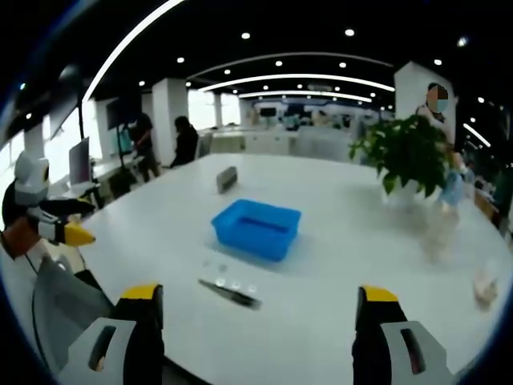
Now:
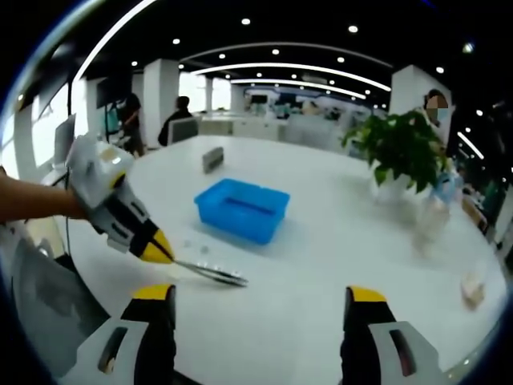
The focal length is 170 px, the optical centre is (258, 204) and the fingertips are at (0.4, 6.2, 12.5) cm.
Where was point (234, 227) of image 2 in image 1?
[249, 246]
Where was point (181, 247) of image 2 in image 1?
[200, 266]
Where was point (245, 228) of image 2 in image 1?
[260, 246]
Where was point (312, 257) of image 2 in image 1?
[324, 271]
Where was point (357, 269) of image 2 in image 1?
[368, 279]
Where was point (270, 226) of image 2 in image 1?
[284, 244]
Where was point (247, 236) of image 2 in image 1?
[262, 254]
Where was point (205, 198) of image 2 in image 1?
[221, 219]
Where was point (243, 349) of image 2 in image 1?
[257, 358]
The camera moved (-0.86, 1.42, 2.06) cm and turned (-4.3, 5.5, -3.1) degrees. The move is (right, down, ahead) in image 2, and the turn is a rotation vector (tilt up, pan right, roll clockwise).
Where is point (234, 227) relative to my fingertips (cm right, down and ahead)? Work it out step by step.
Same point in image 1: (249, 246)
Lens distortion: small
Corrected for the turn = (249, 246) rotated by (4.3, -5.5, 3.1) degrees = (231, 232)
Parallax in y = 232 − 227 = 5 px, too small to triangulate
Depth by eye ≈ 31.3 cm
Right of the camera = (x − centre x) × depth / focal length = (234 − 258) × 31.3 / 170 = -4.4 cm
Down from the camera = (y − centre y) × depth / focal length = (227 − 204) × 31.3 / 170 = 4.2 cm
Offset = (right, down, depth) − fingertips = (-4.4, 4.2, 31.3) − (0.4, 6.2, 12.5) = (-4.8, -2.0, 18.8) cm
Is that point where the fingertips would close? no
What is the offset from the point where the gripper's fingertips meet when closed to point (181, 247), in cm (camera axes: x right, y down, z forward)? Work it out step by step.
Same point in image 1: (200, 266)
Lens distortion: small
Corrected for the turn = (200, 266) rotated by (4.3, -5.5, 3.1) degrees = (180, 250)
Parallax in y = 250 − 247 = 3 px, too small to triangulate
Depth by eye ≈ 28.4 cm
Right of the camera ≈ -14.2 cm
Down from the camera ≈ 7.9 cm
Offset = (right, down, depth) − fingertips = (-14.2, 7.9, 28.4) − (0.4, 6.2, 12.5) = (-14.6, 1.7, 15.9) cm
Is that point where the fingertips would close? no
